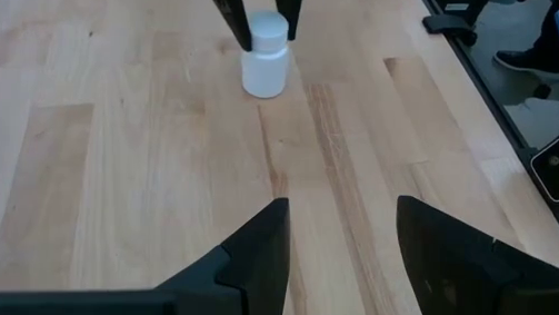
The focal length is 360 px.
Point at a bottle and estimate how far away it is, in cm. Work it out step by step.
Pixel: (266, 61)
Endpoints: (265, 11), (265, 97)
Apparent size = 97 - 11 = 86 px
Actual size ≈ 7.6 cm
Depth = focal length * actual size / apparent size = 360 * 7.6 / 86 = 31.8 cm
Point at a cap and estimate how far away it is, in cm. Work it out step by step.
Pixel: (268, 25)
Endpoints: (268, 11), (268, 50)
Apparent size = 50 - 11 = 39 px
Actual size ≈ 3.4 cm
Depth = focal length * actual size / apparent size = 360 * 3.4 / 39 = 31.4 cm
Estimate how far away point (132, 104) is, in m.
0.315
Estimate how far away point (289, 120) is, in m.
0.326
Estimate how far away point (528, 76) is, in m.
1.684
